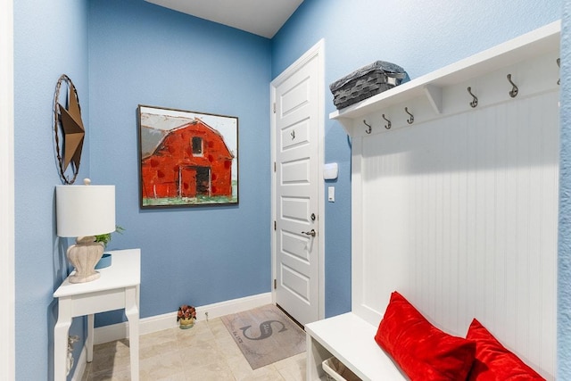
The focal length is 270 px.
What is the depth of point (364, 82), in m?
1.373
